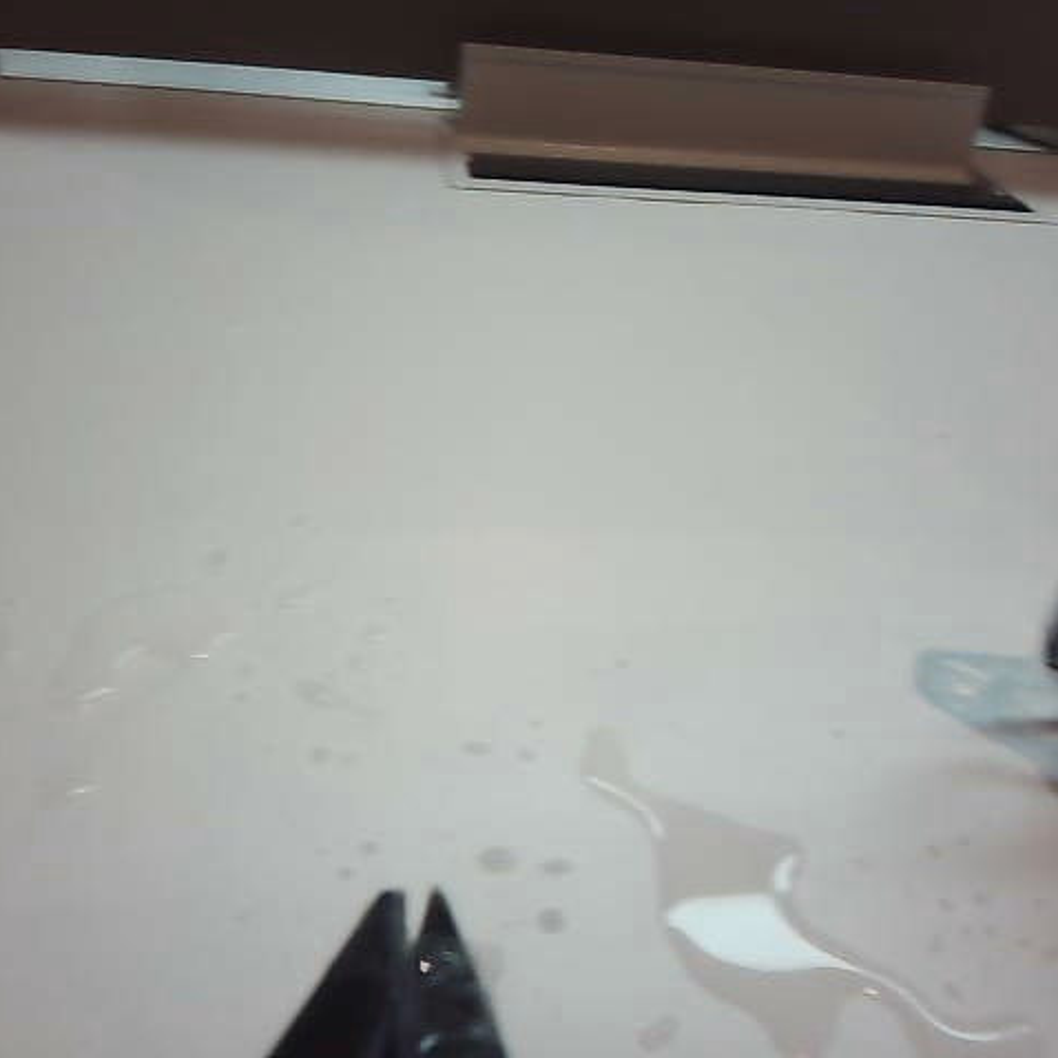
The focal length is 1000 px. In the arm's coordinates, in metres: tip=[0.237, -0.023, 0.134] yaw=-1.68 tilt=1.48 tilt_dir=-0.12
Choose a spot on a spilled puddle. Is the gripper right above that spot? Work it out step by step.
Spilled puddle: at (758, 926)
Where the gripper would land: below the picture
Offset right in the picture ≈ 0.075 m
Offset up in the picture ≈ 0.085 m
Picture right, in the arm's axes = (cos(yaw), sin(yaw)) = (cos(-1.68), sin(-1.68)) = (-0.109, -0.994)
Picture up, in the arm's axes = (-sin(yaw), cos(yaw)) = (0.994, -0.109)
Move = offset right × picture right + offset up × picture up = 0.075 × (-0.109, -0.994) + 0.085 × (0.994, -0.109) = (0.076, -0.084) m
Target = tip + move = (0.237, -0.023) + (0.076, -0.084) = (0.313, -0.107) m
Distance to move = √(0.076² + (-0.084)²) = 0.113 m
Lined up (within 0.02 m)? 0.113 ≥ 0.02, so no
